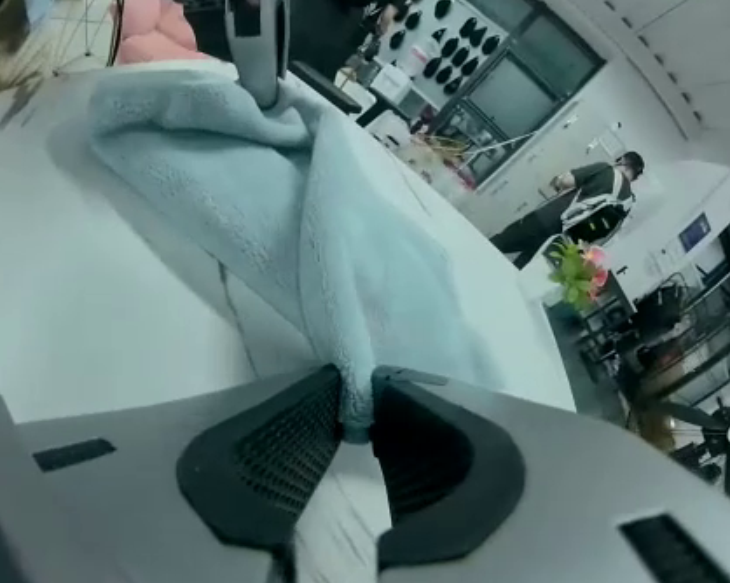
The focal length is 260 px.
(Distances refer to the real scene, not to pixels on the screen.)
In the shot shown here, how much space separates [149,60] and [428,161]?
96.36 inches

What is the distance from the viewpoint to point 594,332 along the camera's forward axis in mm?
2785

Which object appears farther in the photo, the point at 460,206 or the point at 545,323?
the point at 460,206

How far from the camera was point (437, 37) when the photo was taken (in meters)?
2.114

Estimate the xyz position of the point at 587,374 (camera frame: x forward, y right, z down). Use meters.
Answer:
(2.322, 2.316, 0.966)

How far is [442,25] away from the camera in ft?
6.607

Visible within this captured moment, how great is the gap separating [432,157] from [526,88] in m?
1.434

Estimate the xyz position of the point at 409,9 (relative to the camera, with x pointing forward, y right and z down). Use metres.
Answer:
(2.002, 0.569, -3.267)

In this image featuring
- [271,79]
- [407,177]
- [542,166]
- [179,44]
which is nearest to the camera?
[271,79]

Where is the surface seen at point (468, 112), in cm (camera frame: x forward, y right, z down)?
(246.8, 122.9, -200.8)

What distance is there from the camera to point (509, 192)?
7.216 ft

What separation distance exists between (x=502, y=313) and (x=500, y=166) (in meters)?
2.985

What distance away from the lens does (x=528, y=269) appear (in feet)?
1.473

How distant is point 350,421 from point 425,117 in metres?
3.409

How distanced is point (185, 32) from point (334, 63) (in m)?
0.796

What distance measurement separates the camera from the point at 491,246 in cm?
48.8

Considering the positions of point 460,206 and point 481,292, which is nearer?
point 481,292

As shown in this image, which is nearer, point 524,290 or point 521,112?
point 524,290

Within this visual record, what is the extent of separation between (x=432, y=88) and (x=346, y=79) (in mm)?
1047

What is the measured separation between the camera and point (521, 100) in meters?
2.195

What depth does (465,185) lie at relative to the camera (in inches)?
91.73

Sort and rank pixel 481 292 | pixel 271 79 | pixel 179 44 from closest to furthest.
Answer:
pixel 271 79 → pixel 481 292 → pixel 179 44

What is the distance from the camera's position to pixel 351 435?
4.25 inches
